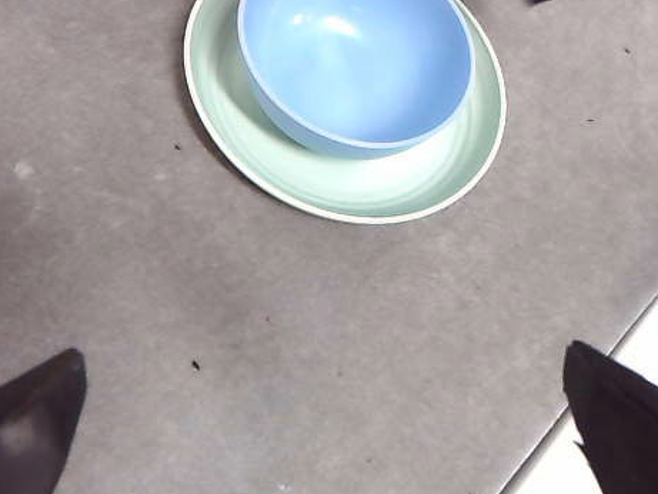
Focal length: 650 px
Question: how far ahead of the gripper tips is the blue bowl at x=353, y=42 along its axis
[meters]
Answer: Around 0.322 meters forward.

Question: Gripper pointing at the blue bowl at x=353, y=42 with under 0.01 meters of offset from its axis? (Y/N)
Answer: N.

